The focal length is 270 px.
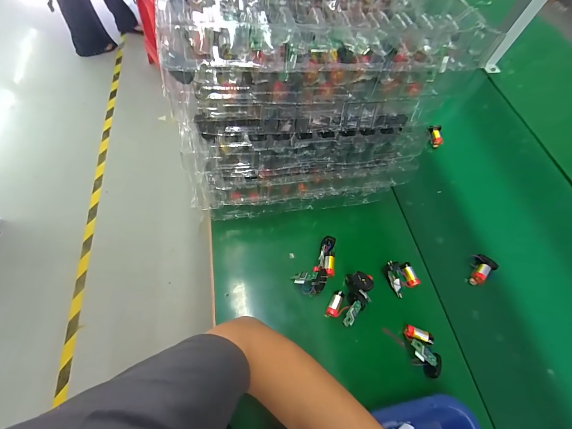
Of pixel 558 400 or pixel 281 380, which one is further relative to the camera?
pixel 558 400

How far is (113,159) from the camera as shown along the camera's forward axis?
4.208ft

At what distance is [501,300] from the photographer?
1.326ft

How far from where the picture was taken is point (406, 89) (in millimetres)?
322

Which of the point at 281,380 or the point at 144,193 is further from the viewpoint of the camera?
the point at 144,193

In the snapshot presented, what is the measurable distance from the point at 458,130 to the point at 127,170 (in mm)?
1288

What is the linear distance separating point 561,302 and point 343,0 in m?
0.872

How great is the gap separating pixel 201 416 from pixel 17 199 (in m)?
2.095

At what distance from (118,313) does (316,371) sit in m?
1.039

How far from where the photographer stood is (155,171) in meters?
1.174

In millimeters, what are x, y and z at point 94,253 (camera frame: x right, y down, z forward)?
(-791, 162, 1087)

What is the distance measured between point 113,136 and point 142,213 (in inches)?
21.50

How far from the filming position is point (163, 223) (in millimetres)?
1123

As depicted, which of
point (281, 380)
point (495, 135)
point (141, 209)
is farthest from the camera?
point (141, 209)

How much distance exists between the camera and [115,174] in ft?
4.090

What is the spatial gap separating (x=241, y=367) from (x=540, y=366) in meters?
0.426

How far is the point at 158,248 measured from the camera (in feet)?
3.611

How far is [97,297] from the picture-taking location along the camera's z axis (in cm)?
101.0

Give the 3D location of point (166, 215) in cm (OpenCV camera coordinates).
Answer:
(-51.4, 0.7, 113.3)

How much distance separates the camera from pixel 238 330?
27.9cm

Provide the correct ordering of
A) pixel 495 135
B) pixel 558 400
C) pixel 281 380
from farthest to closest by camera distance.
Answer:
pixel 495 135, pixel 558 400, pixel 281 380

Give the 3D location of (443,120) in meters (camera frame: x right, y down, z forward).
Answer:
(0.507, -0.302, 0.867)

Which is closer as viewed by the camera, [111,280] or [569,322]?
[569,322]
